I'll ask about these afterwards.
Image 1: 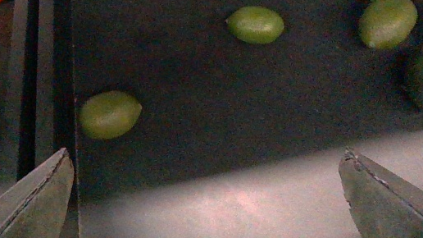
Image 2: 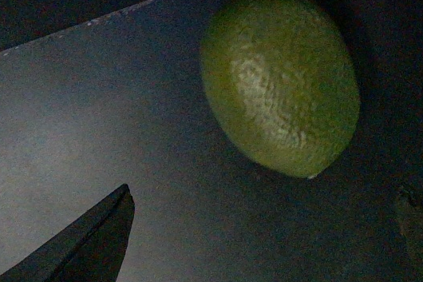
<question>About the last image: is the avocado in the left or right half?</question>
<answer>Right</answer>
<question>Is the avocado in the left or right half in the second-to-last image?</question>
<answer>Left</answer>
